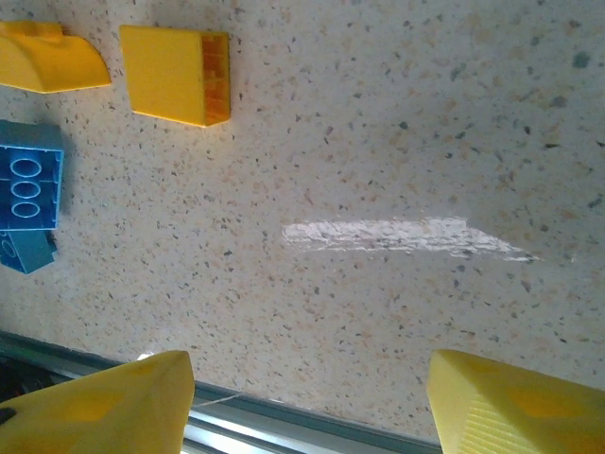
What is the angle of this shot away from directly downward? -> approximately 38 deg
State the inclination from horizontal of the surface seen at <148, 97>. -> approximately 1 deg
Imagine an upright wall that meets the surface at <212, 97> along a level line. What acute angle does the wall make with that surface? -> approximately 0 deg
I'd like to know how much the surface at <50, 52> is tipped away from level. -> approximately 90 deg
